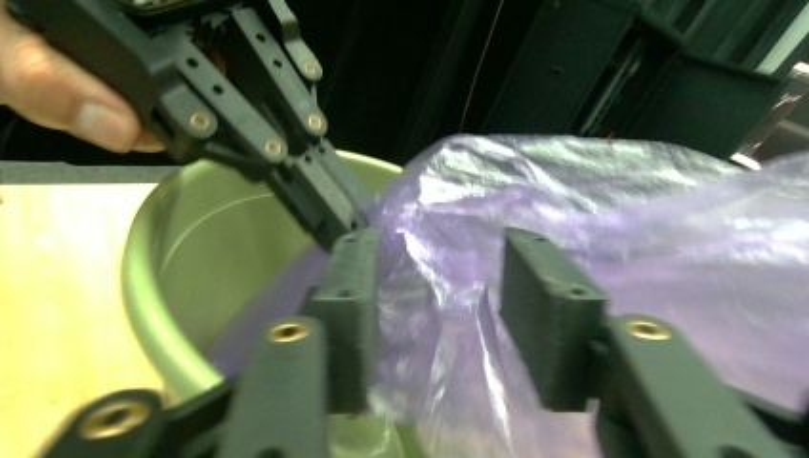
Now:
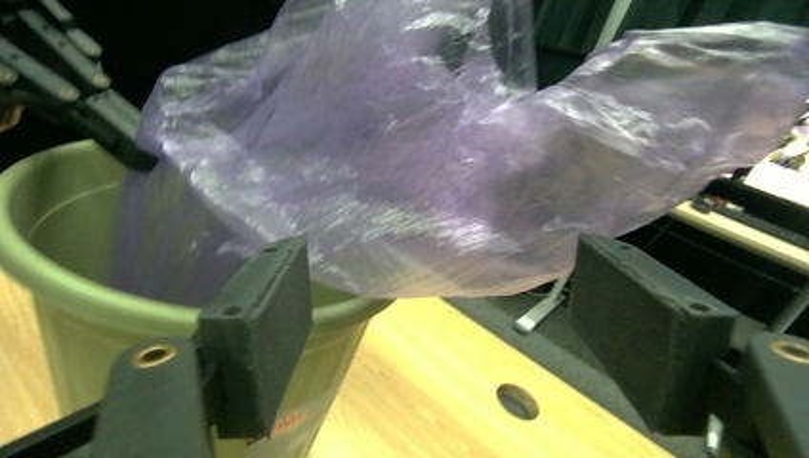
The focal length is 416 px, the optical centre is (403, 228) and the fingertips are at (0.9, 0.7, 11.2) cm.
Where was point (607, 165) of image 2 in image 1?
out of view
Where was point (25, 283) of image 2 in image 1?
[149, 357]
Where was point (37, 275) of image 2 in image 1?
[160, 351]
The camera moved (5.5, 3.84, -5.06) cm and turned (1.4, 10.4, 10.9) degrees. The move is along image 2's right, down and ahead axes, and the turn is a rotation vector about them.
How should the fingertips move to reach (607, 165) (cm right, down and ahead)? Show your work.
In image 1: out of view, so can't triangulate
Depth by eye ≈ 11.9 cm
Right of the camera = (x - centre x) · depth / focal length = (607 - 403) · 11.9 / 416 = 5.8 cm
Down from the camera = (y - centre y) · depth / focal length = (165 - 228) · 11.9 / 416 = -1.8 cm
Offset = (right, down, depth) - fingertips = (5.8, -1.8, 11.9) - (0.9, 0.7, 11.2) = (4.9, -2.5, 0.7) cm
If I closed now, would that point be between the fingertips? no
